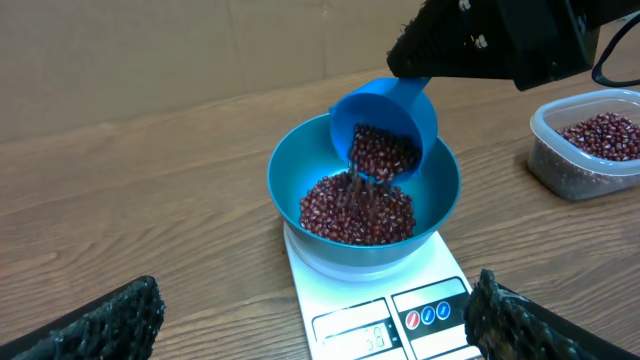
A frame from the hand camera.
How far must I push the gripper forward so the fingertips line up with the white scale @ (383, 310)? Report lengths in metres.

0.133 metres

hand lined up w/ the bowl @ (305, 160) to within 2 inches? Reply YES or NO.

NO

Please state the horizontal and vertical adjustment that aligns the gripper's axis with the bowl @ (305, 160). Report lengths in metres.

Left: 0.016 metres / down: 0.062 metres

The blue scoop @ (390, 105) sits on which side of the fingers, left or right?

Right

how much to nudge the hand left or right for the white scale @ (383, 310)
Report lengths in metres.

Right: 0.055 metres

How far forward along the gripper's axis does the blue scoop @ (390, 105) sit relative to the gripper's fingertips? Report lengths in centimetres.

17.3 centimetres

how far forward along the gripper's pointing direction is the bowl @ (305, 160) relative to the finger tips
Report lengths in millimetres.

252 millimetres

